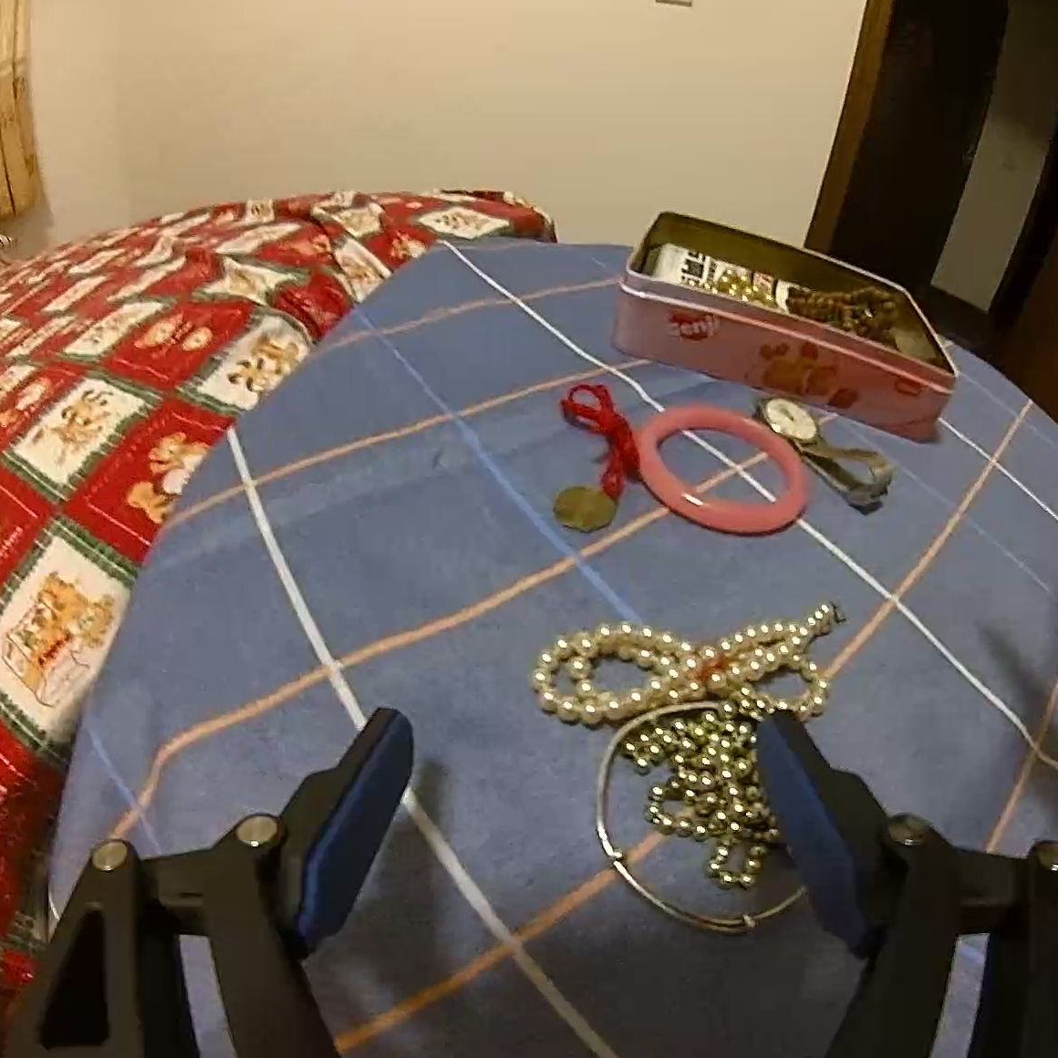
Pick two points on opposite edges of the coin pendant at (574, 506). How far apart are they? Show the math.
True size ≈ 2.4 cm
Edges: (552, 501), (615, 515)
Size in pixels = sqrt((615 - 552)^2 + (515 - 501)^2) = 65 px
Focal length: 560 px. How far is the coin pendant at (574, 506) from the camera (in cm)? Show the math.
Distance from the camera = focal length * true size / size in pixels = 560 * 2.4 / 65 = 20.7 cm
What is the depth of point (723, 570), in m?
0.20
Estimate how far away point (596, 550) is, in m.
0.20
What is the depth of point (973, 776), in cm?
14.9
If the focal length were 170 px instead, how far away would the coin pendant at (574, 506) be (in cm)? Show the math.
Distance from the camera = focal length * true size / size in pixels = 170 * 2.4 / 65 = 6.3 cm
